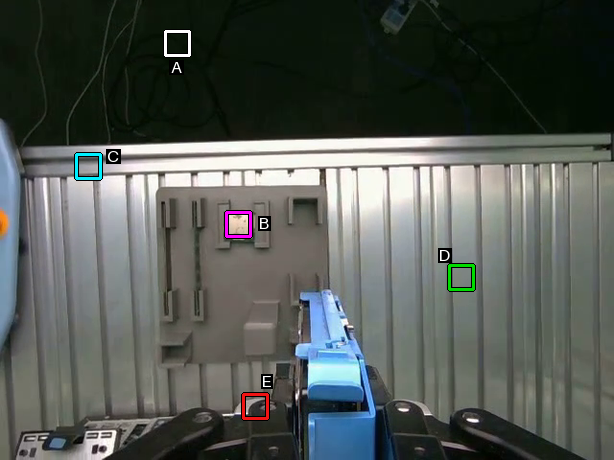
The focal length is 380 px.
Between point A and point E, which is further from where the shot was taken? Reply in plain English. Point A is the more distant one.
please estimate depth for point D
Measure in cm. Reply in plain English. 49.1 cm.
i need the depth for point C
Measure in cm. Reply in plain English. It's 46.3 cm away.
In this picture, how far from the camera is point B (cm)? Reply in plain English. Roughly 45.3 cm.
